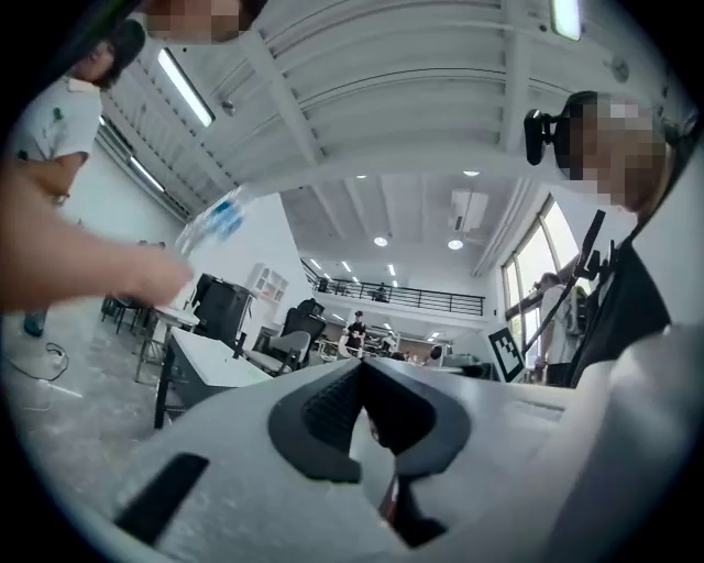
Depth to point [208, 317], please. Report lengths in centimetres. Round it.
174 centimetres.
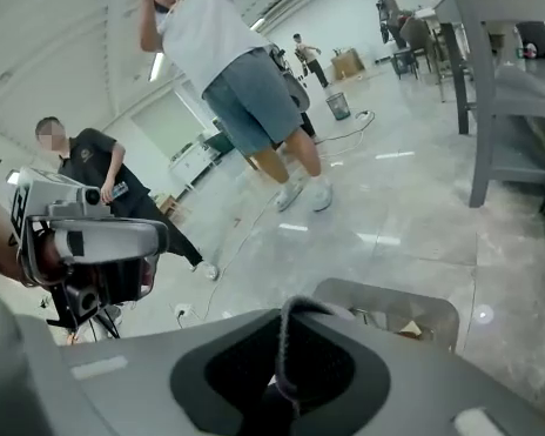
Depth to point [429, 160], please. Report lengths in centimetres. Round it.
76 centimetres.
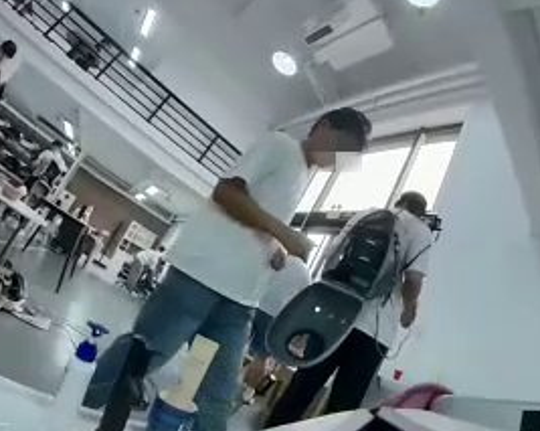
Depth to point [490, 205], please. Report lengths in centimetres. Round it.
247 centimetres.
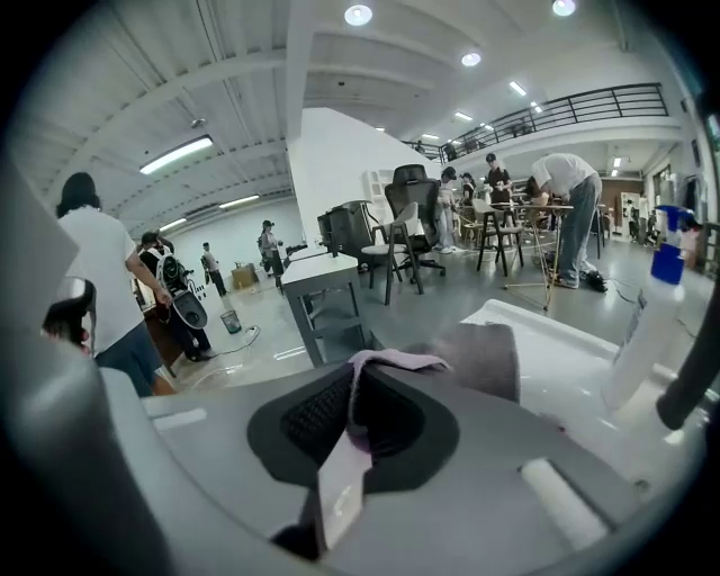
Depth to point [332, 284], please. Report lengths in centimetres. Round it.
87 centimetres.
